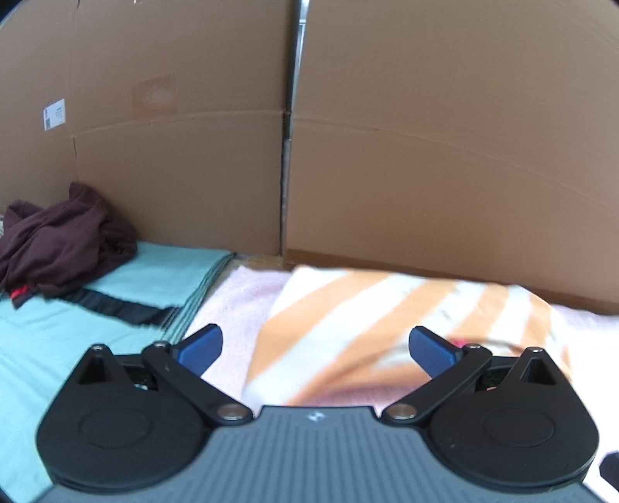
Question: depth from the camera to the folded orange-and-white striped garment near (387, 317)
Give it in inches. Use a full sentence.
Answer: The distance between the lens and the folded orange-and-white striped garment near (387, 317) is 7.9in.

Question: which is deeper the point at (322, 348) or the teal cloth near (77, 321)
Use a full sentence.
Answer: Of the point at (322, 348) and the teal cloth near (77, 321), the one sitting further away is the teal cloth near (77, 321).

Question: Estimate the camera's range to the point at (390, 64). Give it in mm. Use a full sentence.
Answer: Looking through the camera, the point at (390, 64) is about 207mm away.

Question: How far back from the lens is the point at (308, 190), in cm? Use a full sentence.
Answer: The point at (308, 190) lies at roughly 27.8cm from the camera.

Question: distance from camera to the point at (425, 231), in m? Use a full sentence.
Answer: Relative to the camera, the point at (425, 231) sits at a depth of 0.285m.

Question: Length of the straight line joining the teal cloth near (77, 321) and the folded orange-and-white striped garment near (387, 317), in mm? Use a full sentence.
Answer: The folded orange-and-white striped garment near (387, 317) lies at a distance from the teal cloth near (77, 321) of about 294mm.

